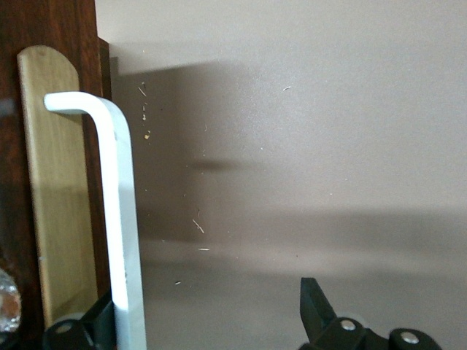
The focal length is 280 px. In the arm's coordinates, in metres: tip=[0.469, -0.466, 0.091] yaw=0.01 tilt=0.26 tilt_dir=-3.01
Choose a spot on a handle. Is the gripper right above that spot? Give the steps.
Handle: at (120, 234)
Where the gripper would land: (252, 233)
Gap right in the picture ≈ -0.026 m
Gap up in the picture ≈ 0.045 m
Picture right, in the arm's axes = (cos(yaw), sin(yaw)) = (cos(0.01), sin(0.01)) = (1.000, 0.010)
Picture up, in the arm's axes = (-sin(yaw), cos(yaw)) = (-0.010, 1.000)
Move = gap right · picture right + gap up · picture up = -0.026 · (1.000, 0.010) + 0.045 · (-0.010, 1.000) = (-0.026, 0.045) m
New position = tip + move = (0.469, -0.466) + (-0.026, 0.045) = (0.443, -0.421) m
Distance to move = √((-0.026)² + 0.045²) = 0.052 m
Lined up (within 0.02 m)? 0.052 ≥ 0.02, so no
